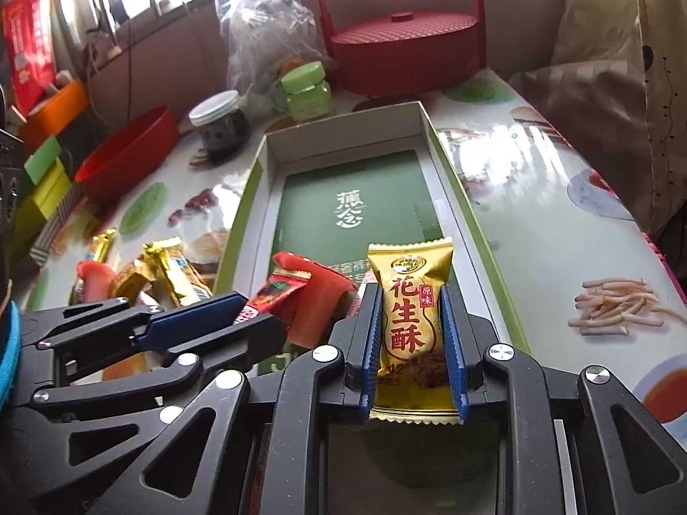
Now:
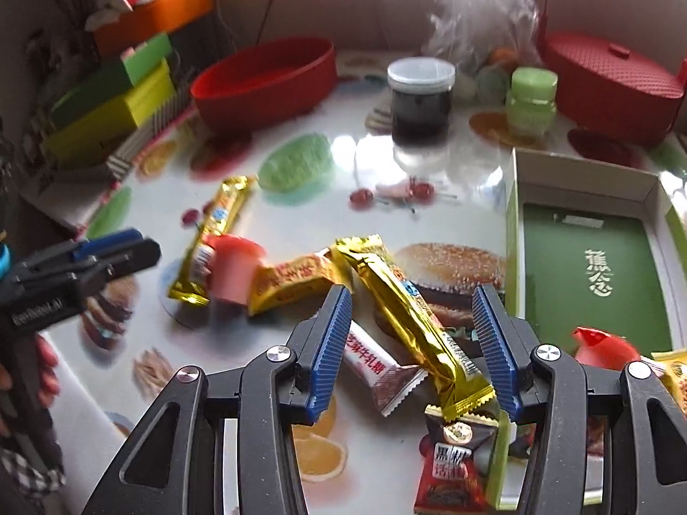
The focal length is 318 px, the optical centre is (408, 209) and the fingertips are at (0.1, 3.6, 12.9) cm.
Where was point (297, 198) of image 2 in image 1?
[139, 232]
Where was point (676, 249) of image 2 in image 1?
[440, 160]
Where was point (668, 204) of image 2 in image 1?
[428, 122]
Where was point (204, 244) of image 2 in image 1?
[79, 277]
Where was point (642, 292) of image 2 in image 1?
[404, 211]
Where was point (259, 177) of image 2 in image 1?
[119, 227]
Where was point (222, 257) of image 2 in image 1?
[85, 282]
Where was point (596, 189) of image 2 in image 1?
[364, 140]
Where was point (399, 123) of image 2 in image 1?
[210, 153]
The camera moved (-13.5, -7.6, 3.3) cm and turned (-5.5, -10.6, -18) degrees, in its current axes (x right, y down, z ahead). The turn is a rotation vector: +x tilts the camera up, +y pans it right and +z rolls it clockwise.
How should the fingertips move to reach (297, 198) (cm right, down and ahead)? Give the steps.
Same point in image 1: (139, 232)
Lens distortion: too large to triangulate
Depth by eye ≈ 26.7 cm
Right of the camera ≈ -9.7 cm
Down from the camera ≈ -1.0 cm
From the fingertips = (right, down, depth) − fingertips = (-9.7, -1.0, 26.7) − (0.1, 3.6, 12.9) = (-9.8, -4.6, 13.8) cm
Between the fingers? no
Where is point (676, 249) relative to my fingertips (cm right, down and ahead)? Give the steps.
Same point in image 1: (440, 160)
Lens distortion: too large to triangulate
Depth by eye ≈ 18.6 cm
Right of the camera ≈ 21.4 cm
Down from the camera ≈ 3.2 cm
From the fingertips = (right, down, depth) − fingertips = (21.4, 3.2, 18.6) − (0.1, 3.6, 12.9) = (21.3, -0.4, 5.7) cm
Between the fingers? no
